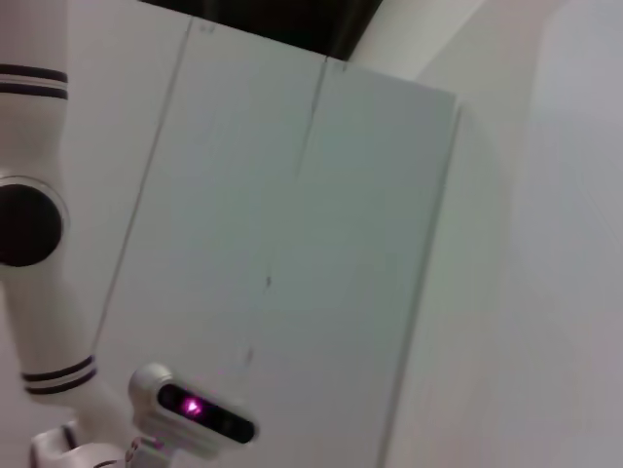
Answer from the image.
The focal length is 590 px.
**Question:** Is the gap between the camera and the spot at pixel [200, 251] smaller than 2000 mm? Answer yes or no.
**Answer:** Yes.

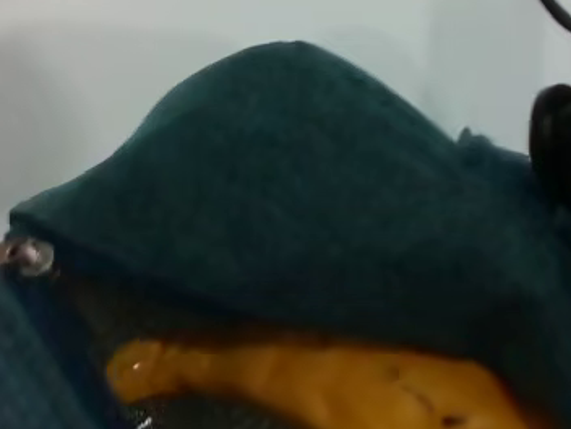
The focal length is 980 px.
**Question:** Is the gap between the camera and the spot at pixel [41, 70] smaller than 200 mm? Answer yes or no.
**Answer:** No.

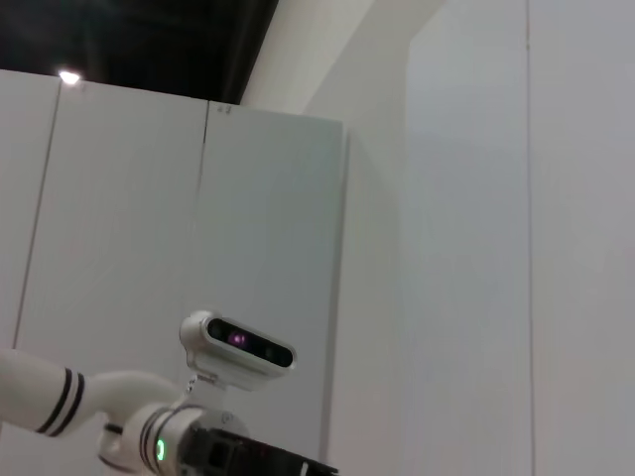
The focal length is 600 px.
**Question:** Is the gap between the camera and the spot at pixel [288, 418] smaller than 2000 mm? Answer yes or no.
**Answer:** Yes.

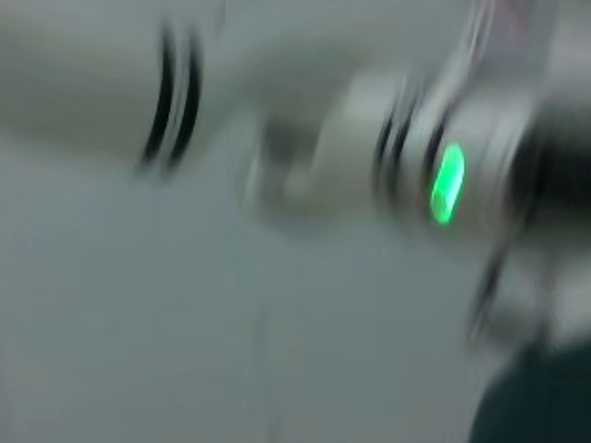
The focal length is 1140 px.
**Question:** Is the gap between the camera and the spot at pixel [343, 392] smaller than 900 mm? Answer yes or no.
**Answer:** No.

